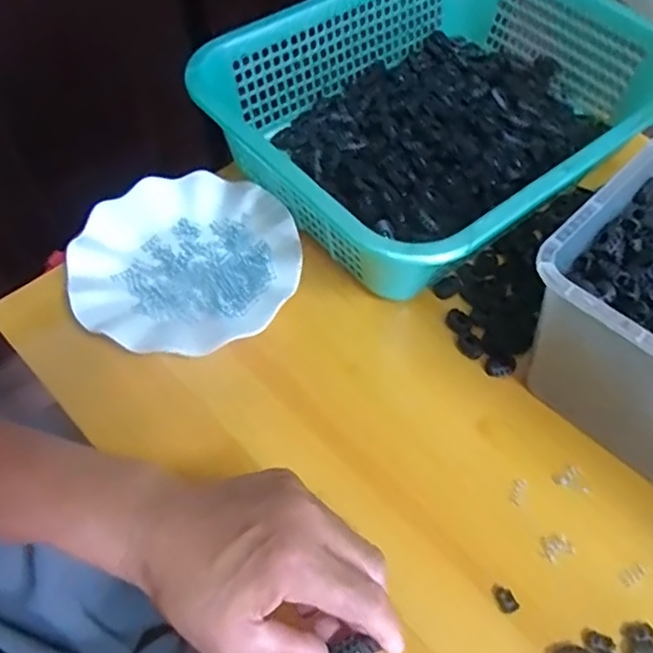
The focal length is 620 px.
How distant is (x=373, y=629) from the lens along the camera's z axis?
291 millimetres

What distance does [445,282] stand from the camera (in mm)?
519

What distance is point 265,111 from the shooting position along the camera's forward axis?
0.600 m

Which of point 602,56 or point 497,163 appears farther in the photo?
point 602,56

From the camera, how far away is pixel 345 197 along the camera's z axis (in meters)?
0.532

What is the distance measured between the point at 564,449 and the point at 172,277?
333 mm

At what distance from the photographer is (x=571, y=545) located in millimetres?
406

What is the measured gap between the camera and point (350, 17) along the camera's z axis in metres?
0.609

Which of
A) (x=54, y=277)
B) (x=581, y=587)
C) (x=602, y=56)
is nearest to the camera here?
(x=581, y=587)

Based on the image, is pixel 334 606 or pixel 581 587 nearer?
pixel 334 606

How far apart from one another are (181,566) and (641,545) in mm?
302

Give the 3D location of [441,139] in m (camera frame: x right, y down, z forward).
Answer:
(0.097, -0.159, 0.535)

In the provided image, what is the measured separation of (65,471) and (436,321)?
0.303 metres

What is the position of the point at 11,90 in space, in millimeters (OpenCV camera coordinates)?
(-361, -271, 722)

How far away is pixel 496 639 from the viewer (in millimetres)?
389

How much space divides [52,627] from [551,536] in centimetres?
35.9

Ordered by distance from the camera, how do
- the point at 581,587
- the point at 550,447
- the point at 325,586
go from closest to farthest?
the point at 325,586, the point at 581,587, the point at 550,447

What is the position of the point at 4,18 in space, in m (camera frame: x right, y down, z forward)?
(-0.337, -0.323, 0.661)

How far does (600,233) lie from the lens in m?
0.406

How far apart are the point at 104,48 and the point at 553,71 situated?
523 millimetres

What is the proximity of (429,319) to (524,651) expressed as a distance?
0.802ft

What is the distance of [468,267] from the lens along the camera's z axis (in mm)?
537

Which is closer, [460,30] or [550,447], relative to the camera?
[550,447]
